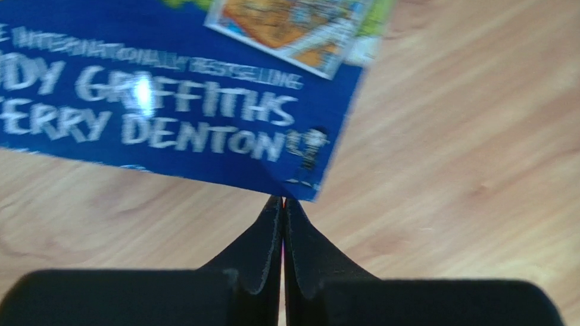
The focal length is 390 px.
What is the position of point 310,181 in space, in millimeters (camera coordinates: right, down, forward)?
(7, 6, 128)

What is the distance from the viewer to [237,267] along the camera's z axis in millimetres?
80

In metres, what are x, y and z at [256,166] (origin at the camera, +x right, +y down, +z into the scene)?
(-0.011, 0.001, 0.123)

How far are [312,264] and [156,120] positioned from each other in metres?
0.062

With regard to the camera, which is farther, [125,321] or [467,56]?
[467,56]

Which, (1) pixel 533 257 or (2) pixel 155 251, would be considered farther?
(1) pixel 533 257

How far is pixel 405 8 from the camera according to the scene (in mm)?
138

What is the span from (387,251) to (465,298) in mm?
171

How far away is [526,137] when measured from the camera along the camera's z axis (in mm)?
180

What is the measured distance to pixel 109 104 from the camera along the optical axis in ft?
0.350

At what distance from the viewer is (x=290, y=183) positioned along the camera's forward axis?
0.419ft

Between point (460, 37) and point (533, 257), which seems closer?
point (460, 37)

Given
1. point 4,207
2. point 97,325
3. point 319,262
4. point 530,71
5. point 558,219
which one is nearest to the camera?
point 97,325

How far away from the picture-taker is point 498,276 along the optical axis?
0.747 feet

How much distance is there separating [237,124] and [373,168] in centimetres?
7.7

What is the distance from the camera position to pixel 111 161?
0.115 metres

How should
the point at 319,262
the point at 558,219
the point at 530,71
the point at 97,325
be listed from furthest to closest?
1. the point at 558,219
2. the point at 530,71
3. the point at 319,262
4. the point at 97,325

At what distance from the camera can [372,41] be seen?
0.110 metres

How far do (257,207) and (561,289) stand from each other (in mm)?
213

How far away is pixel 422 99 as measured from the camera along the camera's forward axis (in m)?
0.158

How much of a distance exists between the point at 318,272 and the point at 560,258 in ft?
0.731

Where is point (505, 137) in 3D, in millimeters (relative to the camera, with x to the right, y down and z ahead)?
(99, -12, 178)

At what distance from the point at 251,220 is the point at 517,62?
130 mm
